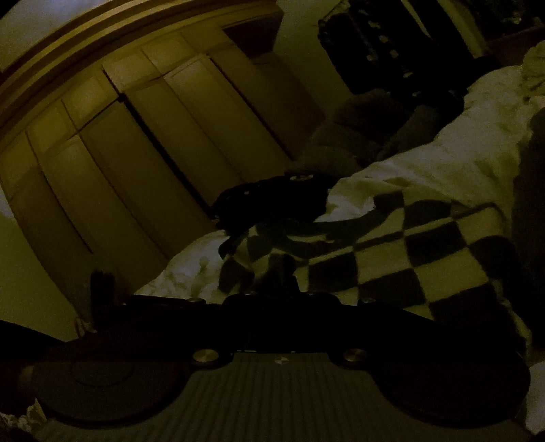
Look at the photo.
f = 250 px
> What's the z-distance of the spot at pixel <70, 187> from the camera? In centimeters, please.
About 125.4 cm.
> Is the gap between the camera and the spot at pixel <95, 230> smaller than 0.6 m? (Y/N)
N.
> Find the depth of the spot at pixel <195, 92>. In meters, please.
About 1.658 m.
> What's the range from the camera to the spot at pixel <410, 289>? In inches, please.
About 7.1 in.
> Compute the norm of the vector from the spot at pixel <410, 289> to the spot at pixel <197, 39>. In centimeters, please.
About 236.1 cm.
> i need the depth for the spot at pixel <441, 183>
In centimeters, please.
About 29.8 cm.
